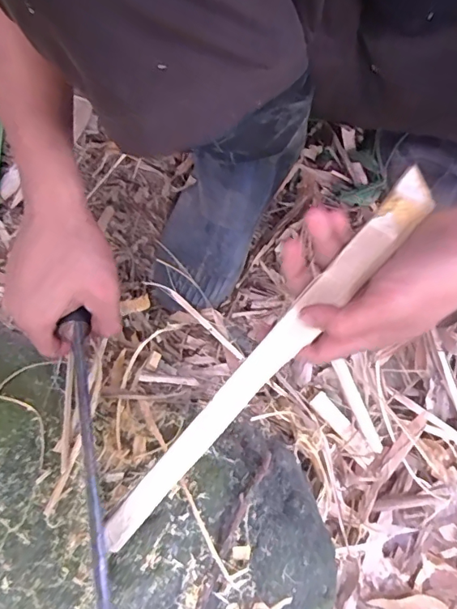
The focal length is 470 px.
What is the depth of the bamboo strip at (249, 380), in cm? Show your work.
Edge pixels: (424, 184), (108, 552)
Actual size ~ 33.2 cm
Size in pixels = sqrt((424 - 108)**2 + (552 - 184)**2) = 485 px
Distance from the camera = focal length * actual size / size in pixels = 470 * 33.2 / 485 = 32.2 cm
